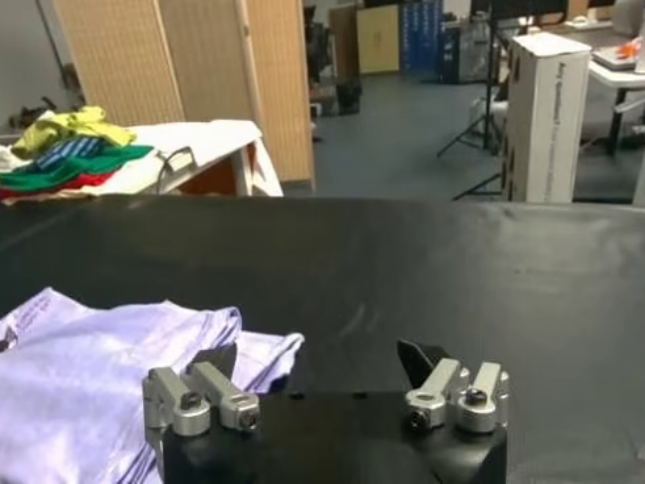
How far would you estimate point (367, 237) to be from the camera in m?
0.521

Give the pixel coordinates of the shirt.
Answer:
(72,375)

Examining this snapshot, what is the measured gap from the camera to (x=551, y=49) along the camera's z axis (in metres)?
1.130

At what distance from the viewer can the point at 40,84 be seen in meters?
4.553

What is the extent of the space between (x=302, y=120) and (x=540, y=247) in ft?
7.768

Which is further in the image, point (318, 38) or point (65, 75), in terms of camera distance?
point (318, 38)

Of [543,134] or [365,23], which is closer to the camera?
[543,134]

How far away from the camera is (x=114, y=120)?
2321 mm

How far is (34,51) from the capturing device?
4.522 m

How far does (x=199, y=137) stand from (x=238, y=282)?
768 mm

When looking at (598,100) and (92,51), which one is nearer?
(92,51)

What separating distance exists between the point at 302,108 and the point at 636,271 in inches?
95.18

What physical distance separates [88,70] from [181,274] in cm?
221.7

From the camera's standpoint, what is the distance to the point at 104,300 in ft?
1.511

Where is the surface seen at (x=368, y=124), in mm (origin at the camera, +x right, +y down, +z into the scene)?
(447, -1161, 4328)

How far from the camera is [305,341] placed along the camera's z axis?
14.46 inches

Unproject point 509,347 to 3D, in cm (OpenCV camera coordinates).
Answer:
(14.2, 8.1, 33.5)

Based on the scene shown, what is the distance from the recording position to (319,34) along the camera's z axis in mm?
5755
